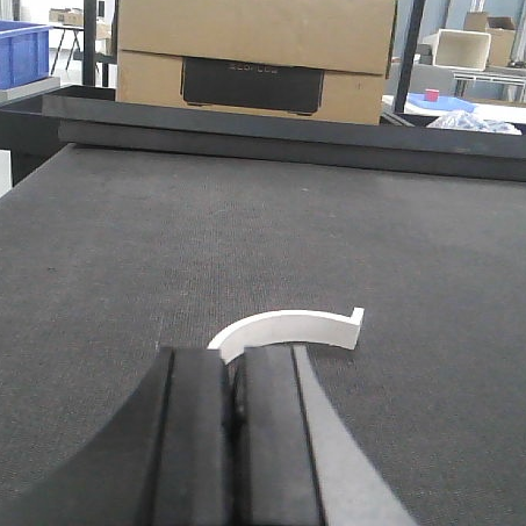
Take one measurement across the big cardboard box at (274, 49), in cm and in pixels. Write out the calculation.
Real size ≈ 45.7 cm
Endpoints: (118, 35), (388, 60)
Size in pixels = √((388 - 118)² + (60 - 35)²) = 271 px
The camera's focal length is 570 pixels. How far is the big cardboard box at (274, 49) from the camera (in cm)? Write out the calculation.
Distance = focal length × real size / size in pixels = 570 × 45.7 / 271 = 96.1 cm
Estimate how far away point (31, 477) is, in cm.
29.6
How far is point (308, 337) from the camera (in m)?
0.437
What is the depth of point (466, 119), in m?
1.759
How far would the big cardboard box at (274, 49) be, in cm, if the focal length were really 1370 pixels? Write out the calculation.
Distance = focal length × real size / size in pixels = 1370 × 45.7 / 271 = 231.0 cm
